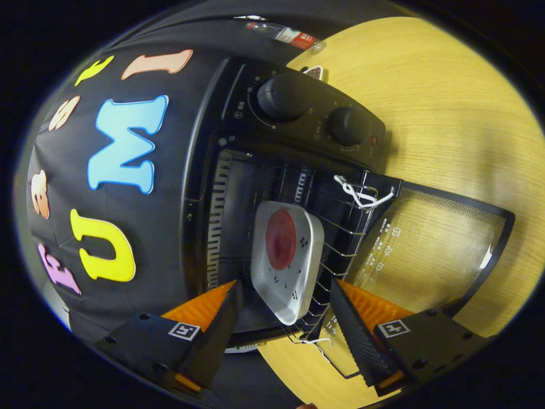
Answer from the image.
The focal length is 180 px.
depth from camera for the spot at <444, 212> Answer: 10.2 centimeters
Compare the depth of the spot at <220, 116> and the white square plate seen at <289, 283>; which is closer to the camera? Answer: the spot at <220, 116>
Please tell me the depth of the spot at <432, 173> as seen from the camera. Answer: 11.5 centimeters
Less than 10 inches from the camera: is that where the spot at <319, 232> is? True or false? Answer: true
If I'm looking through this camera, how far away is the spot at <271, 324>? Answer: 20.6 centimeters
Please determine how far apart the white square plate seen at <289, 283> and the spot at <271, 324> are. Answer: 9.8 centimeters
